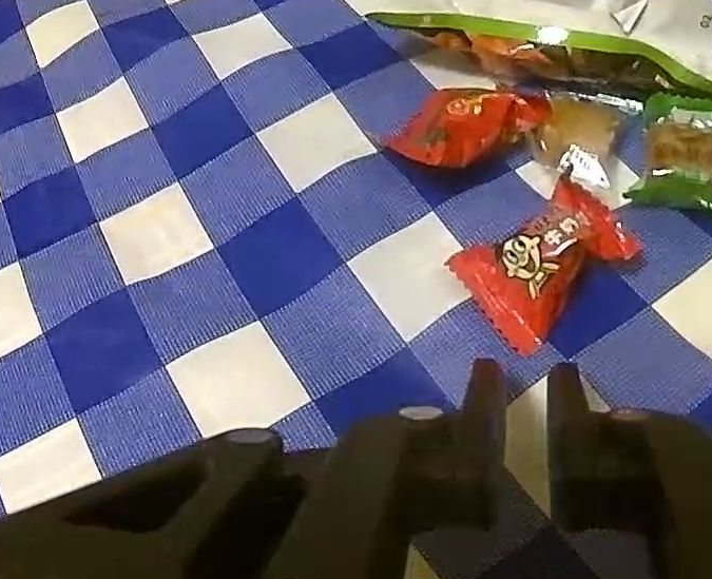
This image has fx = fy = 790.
So how far away from us is the green-wrapped sweet at (681, 157) in this picture? Answer in centimetres.

19

So how far away from us is the silver-green pouch at (561, 37) in this picture? Answer in centimetres.

21

So how far away from us is the red candy at (544, 263) in this picture? Answer in centimetres.

18

So how far away from us is the point at (118, 559) in this picture? Answer in centimetres.

7

So how far away from us is the point at (389, 122) in this picture? Answer in centimetres.

23

